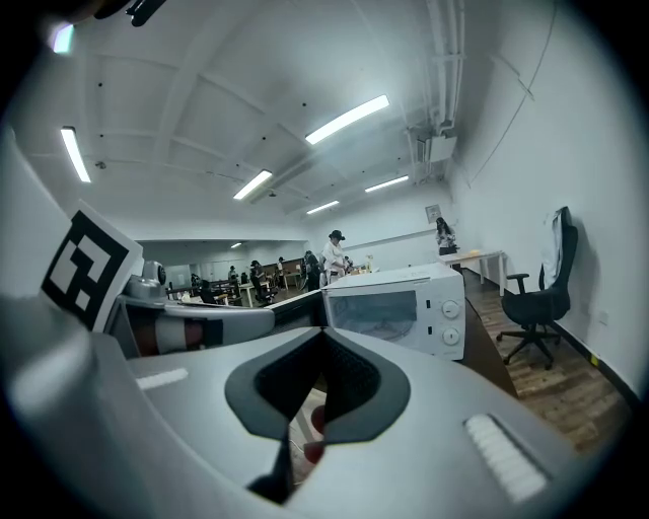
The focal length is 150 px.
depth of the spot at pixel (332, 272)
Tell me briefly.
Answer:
2.87 metres from the camera.
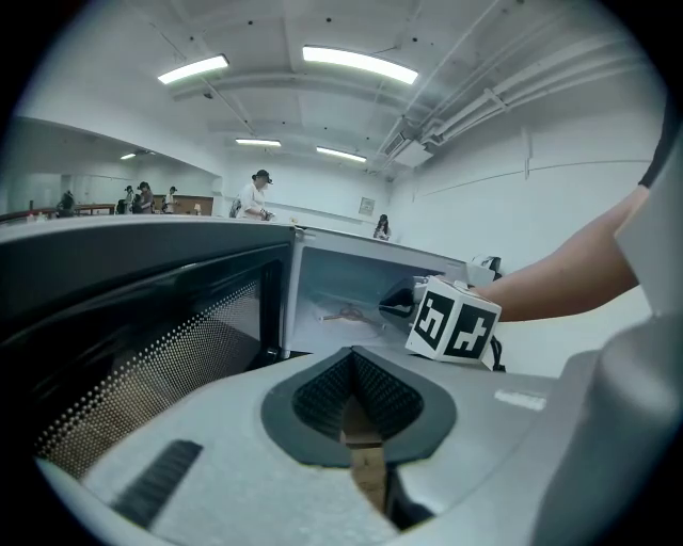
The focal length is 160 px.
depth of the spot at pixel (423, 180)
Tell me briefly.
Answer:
3.11 metres from the camera.
